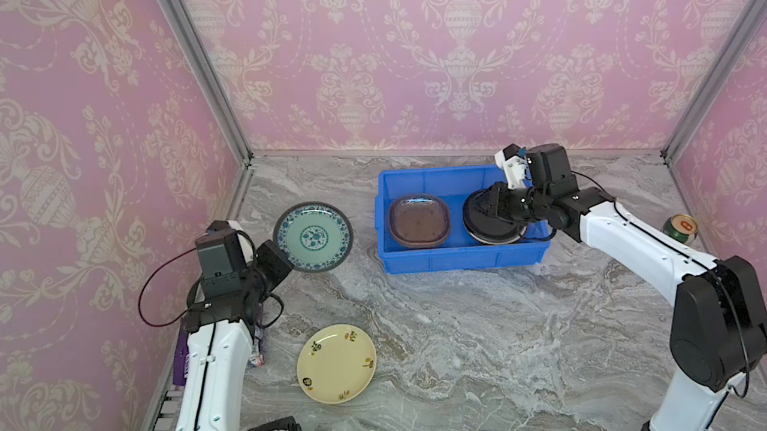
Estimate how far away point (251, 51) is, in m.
1.03
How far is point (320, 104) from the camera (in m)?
1.15
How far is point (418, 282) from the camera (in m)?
0.99
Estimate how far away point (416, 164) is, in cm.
121.4
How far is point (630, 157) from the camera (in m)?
1.23
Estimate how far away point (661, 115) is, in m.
1.18
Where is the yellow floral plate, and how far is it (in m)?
(336, 363), 0.868 m
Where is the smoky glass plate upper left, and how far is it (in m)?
(416, 221), 1.059 m
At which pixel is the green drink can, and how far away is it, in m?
(685, 228), 0.938 m
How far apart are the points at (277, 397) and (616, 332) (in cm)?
68.1
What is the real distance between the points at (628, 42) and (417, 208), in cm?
62.0
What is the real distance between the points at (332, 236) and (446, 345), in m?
0.32
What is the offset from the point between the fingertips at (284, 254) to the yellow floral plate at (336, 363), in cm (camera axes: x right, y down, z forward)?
9.3, 21.5, 2.4
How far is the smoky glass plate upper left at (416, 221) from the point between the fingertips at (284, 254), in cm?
32.7
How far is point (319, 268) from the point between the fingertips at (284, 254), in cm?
7.1
